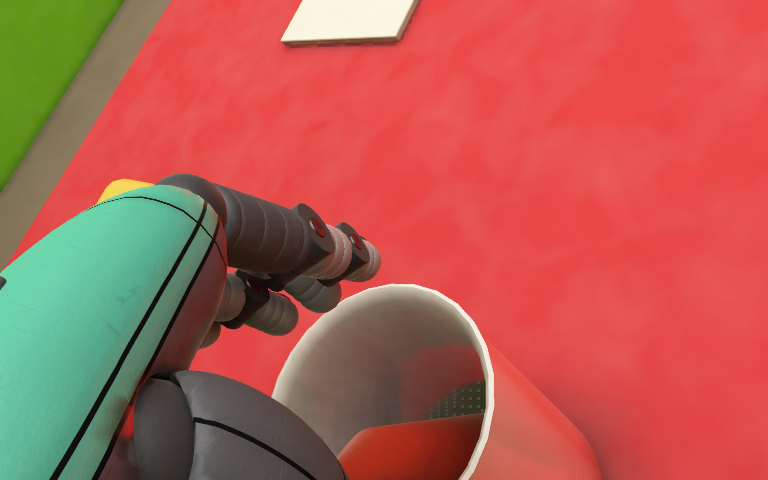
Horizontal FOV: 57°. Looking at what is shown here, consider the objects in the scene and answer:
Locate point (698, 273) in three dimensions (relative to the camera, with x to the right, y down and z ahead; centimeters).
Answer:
(16.0, 1.7, 35.9)

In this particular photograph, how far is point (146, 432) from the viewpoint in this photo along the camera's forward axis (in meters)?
0.09

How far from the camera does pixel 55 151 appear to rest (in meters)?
2.58

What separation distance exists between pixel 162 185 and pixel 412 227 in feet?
1.13

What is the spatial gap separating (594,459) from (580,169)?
17.5 centimetres

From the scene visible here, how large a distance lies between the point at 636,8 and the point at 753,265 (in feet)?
0.66

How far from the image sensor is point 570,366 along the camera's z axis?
371 millimetres

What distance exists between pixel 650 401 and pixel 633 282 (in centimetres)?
6.5

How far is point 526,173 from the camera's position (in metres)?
0.45

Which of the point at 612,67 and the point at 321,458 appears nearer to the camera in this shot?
the point at 321,458

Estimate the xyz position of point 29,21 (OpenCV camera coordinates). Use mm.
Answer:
(-1329, -819, 2641)

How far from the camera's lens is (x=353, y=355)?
0.970ft

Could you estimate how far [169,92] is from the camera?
2.424 feet

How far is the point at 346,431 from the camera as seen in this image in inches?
11.95

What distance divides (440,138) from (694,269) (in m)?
0.20

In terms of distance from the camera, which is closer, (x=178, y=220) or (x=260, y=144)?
(x=178, y=220)

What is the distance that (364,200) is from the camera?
511mm

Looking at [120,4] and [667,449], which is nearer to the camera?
[667,449]

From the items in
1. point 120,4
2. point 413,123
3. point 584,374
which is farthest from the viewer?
point 120,4

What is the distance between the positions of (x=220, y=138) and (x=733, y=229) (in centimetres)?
44.5

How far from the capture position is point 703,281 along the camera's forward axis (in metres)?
0.36

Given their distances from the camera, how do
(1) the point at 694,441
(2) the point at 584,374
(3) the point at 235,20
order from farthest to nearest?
(3) the point at 235,20 > (2) the point at 584,374 > (1) the point at 694,441

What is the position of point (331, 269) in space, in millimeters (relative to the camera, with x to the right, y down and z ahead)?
(-14, 8, 194)
